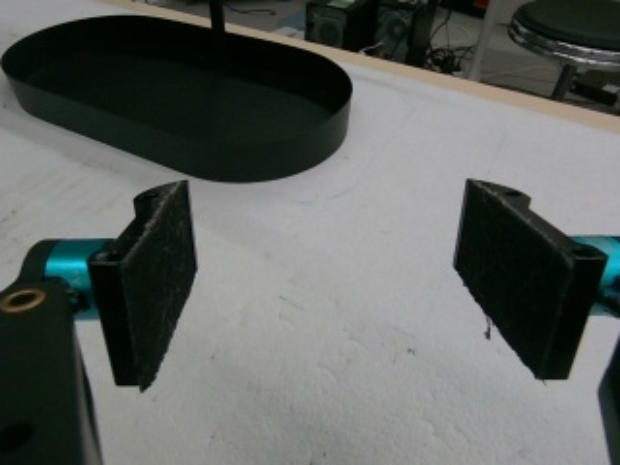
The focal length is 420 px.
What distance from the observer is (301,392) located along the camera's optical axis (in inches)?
6.73

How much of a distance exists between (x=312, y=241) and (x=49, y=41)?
12.95 inches

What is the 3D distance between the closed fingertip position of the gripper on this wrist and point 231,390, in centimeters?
8.9

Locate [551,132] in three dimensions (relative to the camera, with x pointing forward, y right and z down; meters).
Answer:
(0.324, 0.182, -0.075)

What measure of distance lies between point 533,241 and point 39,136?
1.086 feet

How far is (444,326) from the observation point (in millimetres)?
196

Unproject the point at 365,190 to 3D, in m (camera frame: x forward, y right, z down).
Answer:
(0.265, 0.034, -0.026)

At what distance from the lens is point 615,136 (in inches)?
12.76

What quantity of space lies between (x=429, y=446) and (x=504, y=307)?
0.299 feet

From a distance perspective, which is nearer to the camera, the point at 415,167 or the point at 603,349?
the point at 603,349

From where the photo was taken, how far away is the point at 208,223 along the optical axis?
0.784ft

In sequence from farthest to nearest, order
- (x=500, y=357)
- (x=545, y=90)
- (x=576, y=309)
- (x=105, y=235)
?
(x=545, y=90) > (x=105, y=235) > (x=500, y=357) > (x=576, y=309)

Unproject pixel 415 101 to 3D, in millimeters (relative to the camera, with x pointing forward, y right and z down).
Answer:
(353, 87, -109)

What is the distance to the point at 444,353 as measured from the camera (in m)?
0.187

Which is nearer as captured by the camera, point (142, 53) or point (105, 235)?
point (105, 235)

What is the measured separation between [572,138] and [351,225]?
0.198 metres

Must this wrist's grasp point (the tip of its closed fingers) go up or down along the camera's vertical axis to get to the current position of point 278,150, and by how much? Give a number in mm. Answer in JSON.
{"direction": "up", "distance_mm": 56}

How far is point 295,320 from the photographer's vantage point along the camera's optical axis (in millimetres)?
195

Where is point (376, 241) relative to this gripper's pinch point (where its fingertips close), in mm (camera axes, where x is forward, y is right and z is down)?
(122, 33, -2)

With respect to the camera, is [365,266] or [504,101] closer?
[365,266]

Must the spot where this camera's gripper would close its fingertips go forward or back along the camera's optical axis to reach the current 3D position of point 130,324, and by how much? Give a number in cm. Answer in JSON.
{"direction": "back", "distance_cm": 3.7}

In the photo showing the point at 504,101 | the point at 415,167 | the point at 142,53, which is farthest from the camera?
the point at 142,53

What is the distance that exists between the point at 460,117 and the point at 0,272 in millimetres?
325

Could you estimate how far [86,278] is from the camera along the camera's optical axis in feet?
0.261

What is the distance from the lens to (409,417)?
166mm

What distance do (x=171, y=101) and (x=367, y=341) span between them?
10.11 inches

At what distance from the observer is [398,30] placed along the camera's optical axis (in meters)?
1.577
